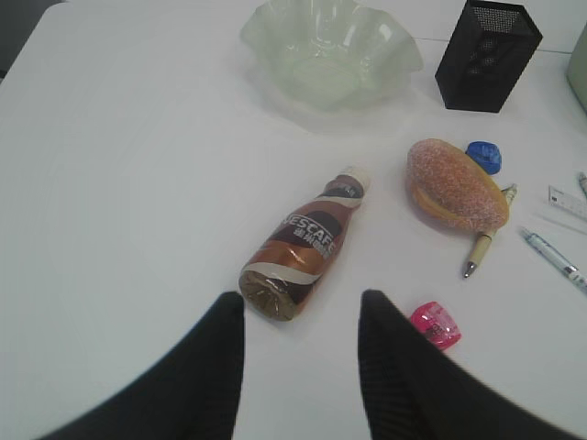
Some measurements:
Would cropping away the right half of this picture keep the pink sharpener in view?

no

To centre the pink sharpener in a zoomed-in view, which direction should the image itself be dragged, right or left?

left

